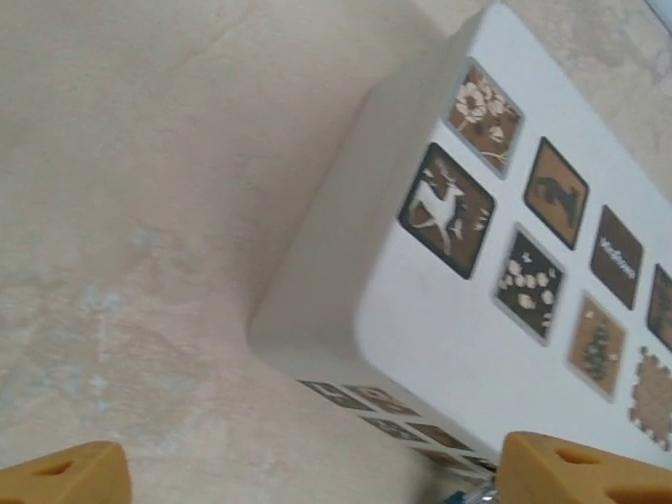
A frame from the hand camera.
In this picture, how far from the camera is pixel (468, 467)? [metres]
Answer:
about 0.248 m
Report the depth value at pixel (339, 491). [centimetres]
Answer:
about 24.4 cm
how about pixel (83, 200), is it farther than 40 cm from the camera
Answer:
nope
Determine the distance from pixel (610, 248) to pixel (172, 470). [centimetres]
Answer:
about 22.2 cm
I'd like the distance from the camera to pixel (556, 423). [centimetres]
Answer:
about 21.2 cm
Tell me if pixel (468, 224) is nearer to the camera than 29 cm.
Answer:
yep
